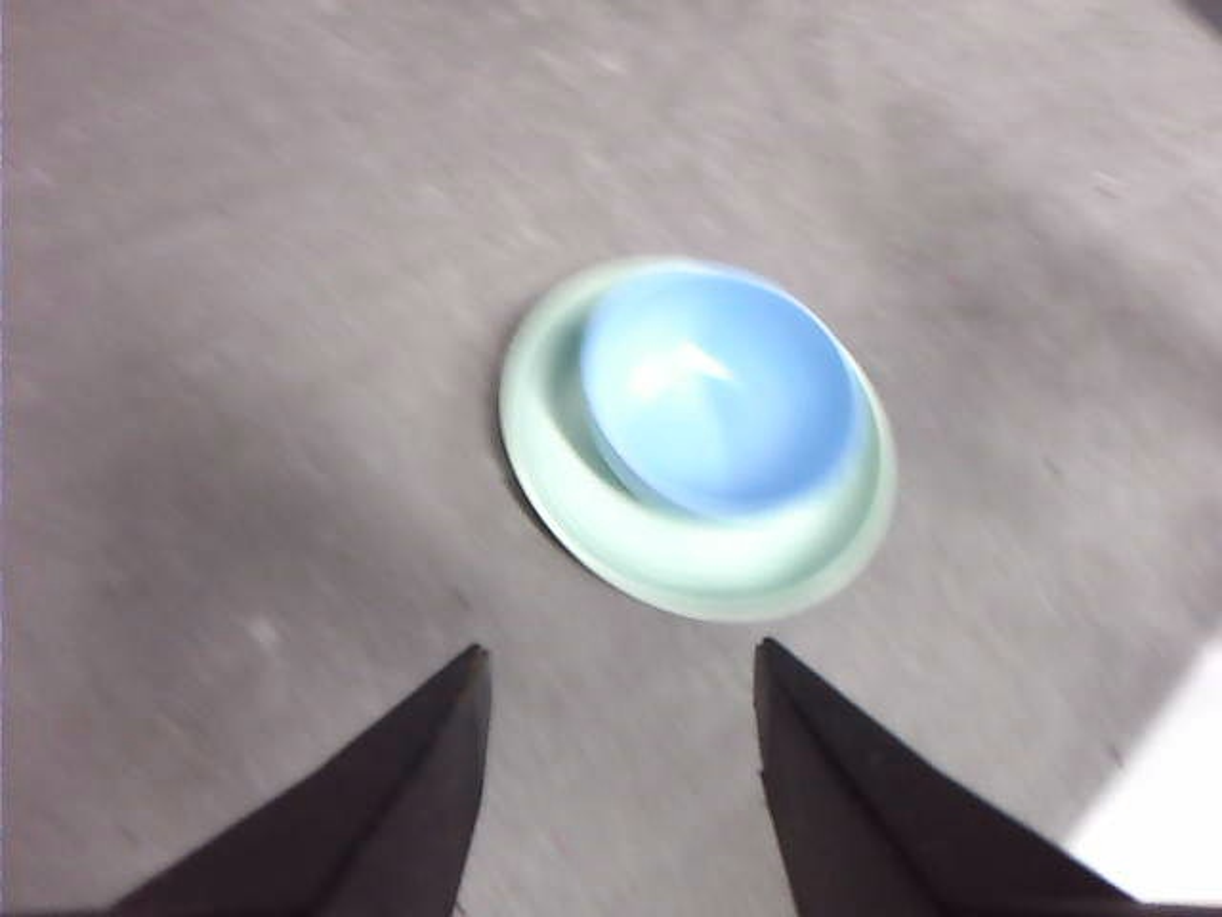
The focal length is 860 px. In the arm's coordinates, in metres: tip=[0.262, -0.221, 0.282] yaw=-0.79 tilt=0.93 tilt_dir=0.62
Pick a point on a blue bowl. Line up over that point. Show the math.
Blue bowl: at (722, 396)
Spot straight below the gripper: (492, 881)
Offset right in the image ≈ 0.103 m
Offset up in the image ≈ 0.235 m
Image right, in the arm's axes = (cos(yaw), sin(yaw)) = (cos(-0.79), sin(-0.79)) = (0.704, -0.710)
Image up, in the arm's axes = (-sin(yaw), cos(yaw)) = (0.710, 0.704)
Move = offset right × image right + offset up × image up = 0.103 × (0.704, -0.710) + 0.235 × (0.710, 0.704) = (0.239, 0.092) m
New position = tip + move = (0.262, -0.221) + (0.239, 0.092) = (0.501, -0.129) m
Length of the move = √(0.239² + 0.092²) = 0.256 m
Lined up to begin with (within 0.02 m)? 0.256 ≥ 0.02, so no
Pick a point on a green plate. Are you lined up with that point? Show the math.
Green plate: at (760, 568)
Spot straight below the gripper: (492, 881)
Offset right in the image ≈ 0.119 m
Offset up in the image ≈ 0.138 m
Image right, in the arm's axes = (cos(yaw), sin(yaw)) = (cos(-0.79), sin(-0.79)) = (0.704, -0.710)
Image up, in the arm's axes = (-sin(yaw), cos(yaw)) = (0.710, 0.704)
Move = offset right × image right + offset up × image up = 0.119 × (0.704, -0.710) + 0.138 × (0.710, 0.704) = (0.182, 0.013) m
New position = tip + move = (0.262, -0.221) + (0.182, 0.013) = (0.444, -0.208) m
Length of the move = √(0.182² + 0.013²) = 0.182 m
Lined up (within 0.02 m)? 0.182 ≥ 0.02, so no
